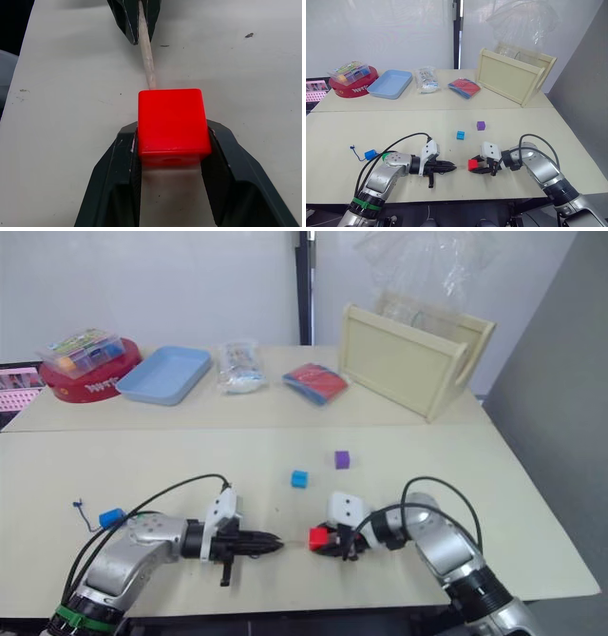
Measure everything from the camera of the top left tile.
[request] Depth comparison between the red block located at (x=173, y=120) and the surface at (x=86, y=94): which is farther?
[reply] the surface at (x=86, y=94)
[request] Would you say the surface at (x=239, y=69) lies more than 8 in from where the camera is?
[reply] no
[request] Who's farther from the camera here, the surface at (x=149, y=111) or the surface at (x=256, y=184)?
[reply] the surface at (x=149, y=111)
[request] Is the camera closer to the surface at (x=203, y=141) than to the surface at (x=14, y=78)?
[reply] yes
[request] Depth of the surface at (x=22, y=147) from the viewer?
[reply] approx. 4.0 in
